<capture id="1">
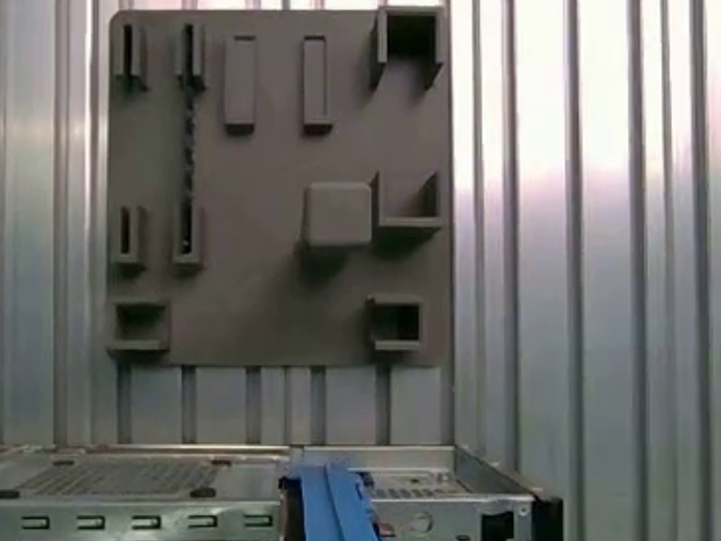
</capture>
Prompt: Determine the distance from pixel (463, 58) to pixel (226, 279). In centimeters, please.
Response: 20.1

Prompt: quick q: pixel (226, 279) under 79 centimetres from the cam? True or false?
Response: true

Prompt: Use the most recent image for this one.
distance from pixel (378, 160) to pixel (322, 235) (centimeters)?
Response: 15.7

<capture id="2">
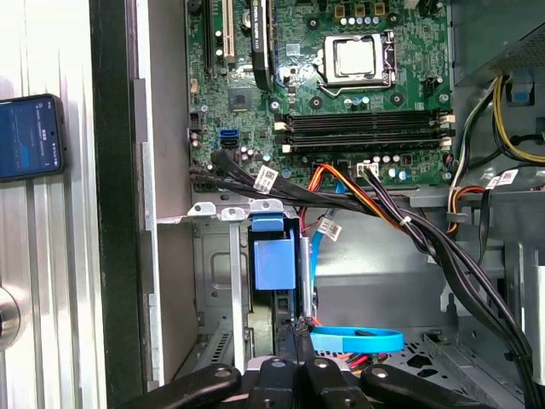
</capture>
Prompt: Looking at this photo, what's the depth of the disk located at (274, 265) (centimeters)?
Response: 17.8

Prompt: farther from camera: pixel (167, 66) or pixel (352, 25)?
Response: pixel (352, 25)

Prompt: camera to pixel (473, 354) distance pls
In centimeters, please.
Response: 29.1

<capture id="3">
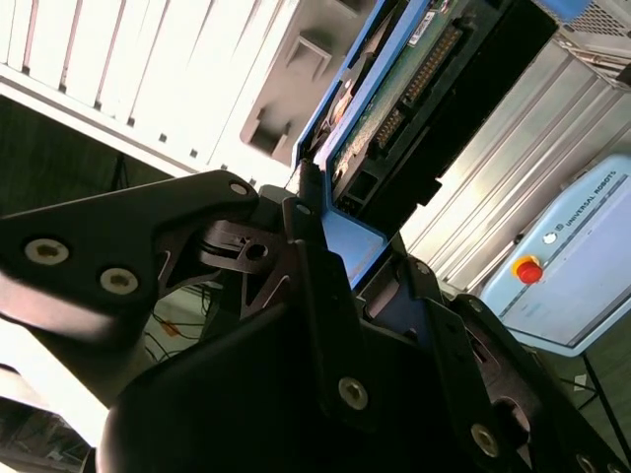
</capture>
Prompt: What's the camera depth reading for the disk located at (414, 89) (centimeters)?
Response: 11.6

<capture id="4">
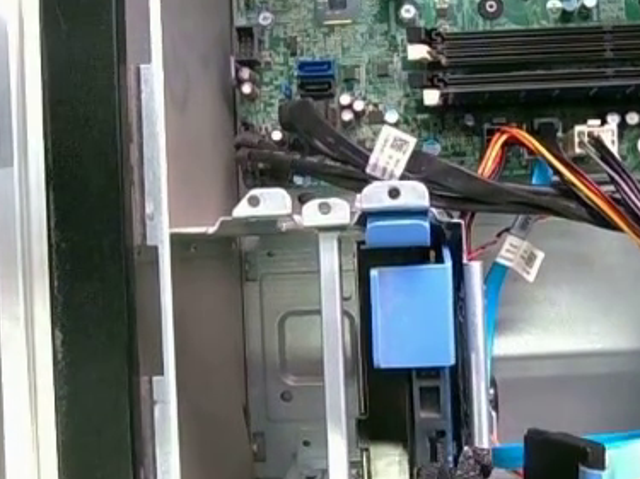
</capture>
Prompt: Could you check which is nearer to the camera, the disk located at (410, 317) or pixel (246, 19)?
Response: disk located at (410, 317)

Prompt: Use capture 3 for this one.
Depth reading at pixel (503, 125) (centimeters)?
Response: 45.9

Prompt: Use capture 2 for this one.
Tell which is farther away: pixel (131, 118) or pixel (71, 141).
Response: pixel (71, 141)

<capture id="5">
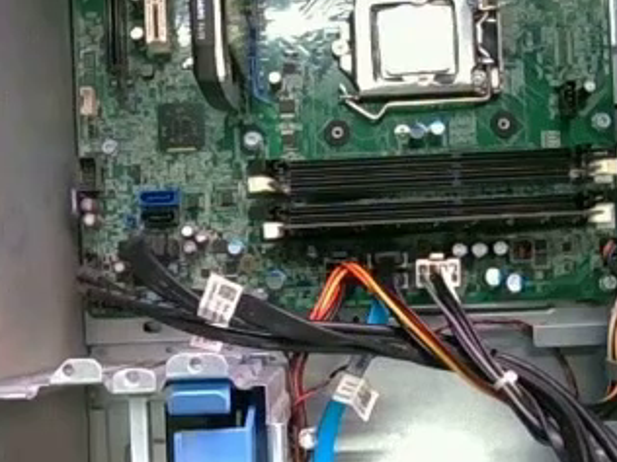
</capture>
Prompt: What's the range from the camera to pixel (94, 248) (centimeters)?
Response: 35.6

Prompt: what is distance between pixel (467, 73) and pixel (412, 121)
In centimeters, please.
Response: 3.2

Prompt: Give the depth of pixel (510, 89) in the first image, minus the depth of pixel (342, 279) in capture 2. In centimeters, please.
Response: 16.8

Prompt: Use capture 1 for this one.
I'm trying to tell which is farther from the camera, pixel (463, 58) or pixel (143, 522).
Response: pixel (463, 58)

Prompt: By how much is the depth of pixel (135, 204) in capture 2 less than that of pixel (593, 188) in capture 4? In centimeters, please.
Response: 8.4

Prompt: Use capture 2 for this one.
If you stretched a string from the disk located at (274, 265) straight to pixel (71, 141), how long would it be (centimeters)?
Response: 27.9

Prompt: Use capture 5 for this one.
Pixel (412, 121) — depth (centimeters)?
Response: 35.9

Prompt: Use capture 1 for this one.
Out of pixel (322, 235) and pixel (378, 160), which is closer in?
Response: pixel (322, 235)

